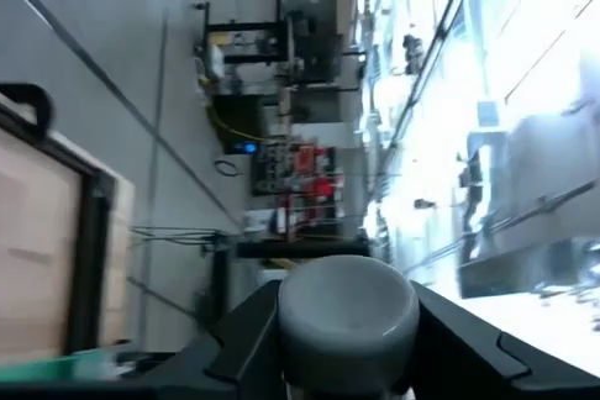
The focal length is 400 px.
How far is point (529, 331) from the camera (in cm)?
318.6
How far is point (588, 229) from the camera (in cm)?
286.4
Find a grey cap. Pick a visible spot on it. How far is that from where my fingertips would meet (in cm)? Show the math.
Where the fingertips would meet: at (344, 296), depth ≈ 11.0 cm
Grey cap: at (348, 301), depth ≈ 8.8 cm
Ahead = object depth - fingertip depth = 8.8 - 11.0 = -2.2 cm
Right of the fingertips ≈ -0.1 cm
Down from the fingertips ≈ -0.2 cm
Straight-line distance = √(ahead² + right² + down²) = √((-2.2)² + (-0.1)² + (-0.2)²) = 2.2 cm
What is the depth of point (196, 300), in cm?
396.7
